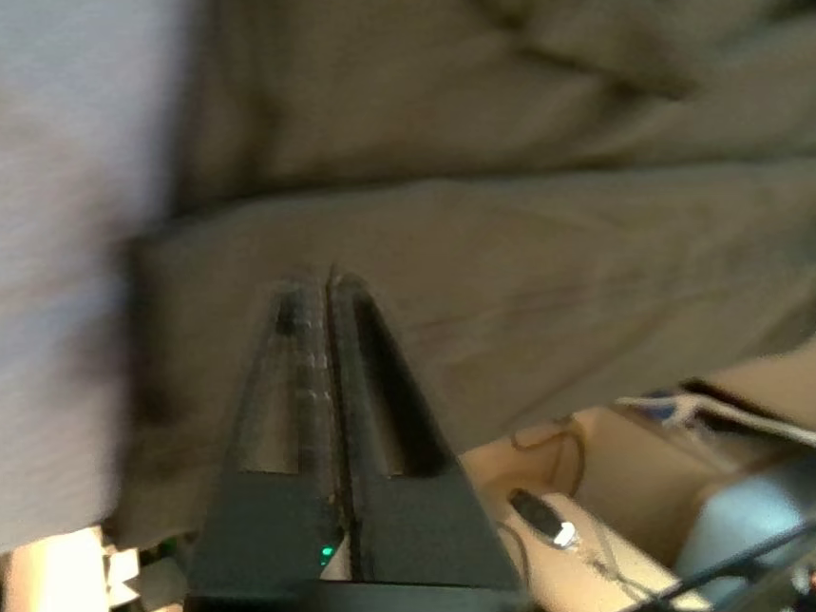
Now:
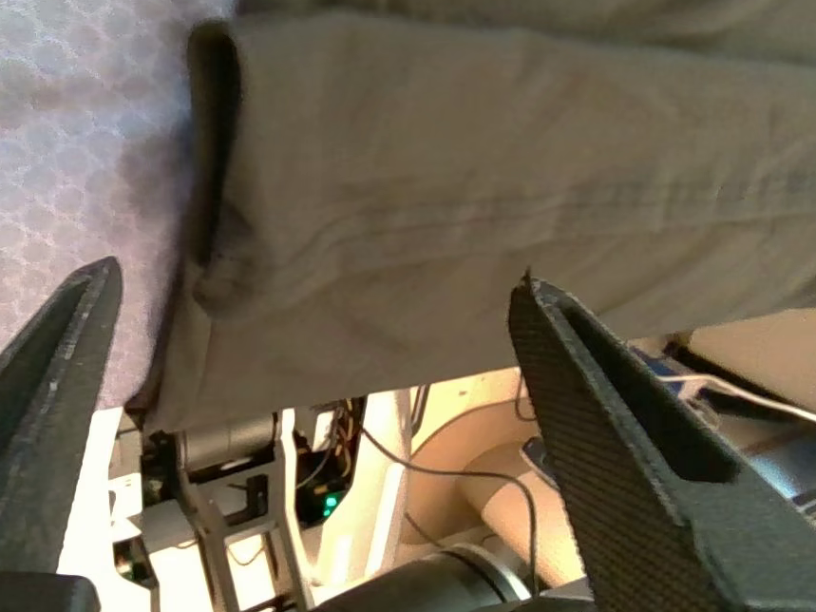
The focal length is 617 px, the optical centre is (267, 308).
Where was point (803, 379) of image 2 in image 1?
[799, 398]
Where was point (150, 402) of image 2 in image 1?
[117, 525]
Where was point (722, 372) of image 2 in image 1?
[719, 392]
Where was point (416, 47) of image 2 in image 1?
[330, 217]
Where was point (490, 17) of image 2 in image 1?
[405, 169]
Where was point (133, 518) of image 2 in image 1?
[129, 581]
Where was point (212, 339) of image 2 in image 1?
[166, 475]
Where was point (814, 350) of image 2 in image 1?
[808, 368]
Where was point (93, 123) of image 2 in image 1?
[37, 313]
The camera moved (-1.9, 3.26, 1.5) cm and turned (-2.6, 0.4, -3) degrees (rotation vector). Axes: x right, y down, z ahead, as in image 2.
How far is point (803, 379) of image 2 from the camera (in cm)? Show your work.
Same point in image 1: (799, 398)
Lens distortion: too large to triangulate
Depth by eye: about 105.4 cm
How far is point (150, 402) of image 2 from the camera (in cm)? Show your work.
Same point in image 1: (117, 525)
Lens distortion: small
With the camera's turn undone = (117, 525) rotated by (2.6, -0.4, 3) degrees = (104, 486)
Shift in y = 486 - 402 = 84 px
Pixels from centre = 486 - 308 = 178 px
Depth = (focal length * move down - pixels from centre * move ahead) / shift = (617 * 3.26 - 178 * 1.5) / 84 = (2011.42 - 267) / 84 = 1744.42 / 84 = 20.8 cm
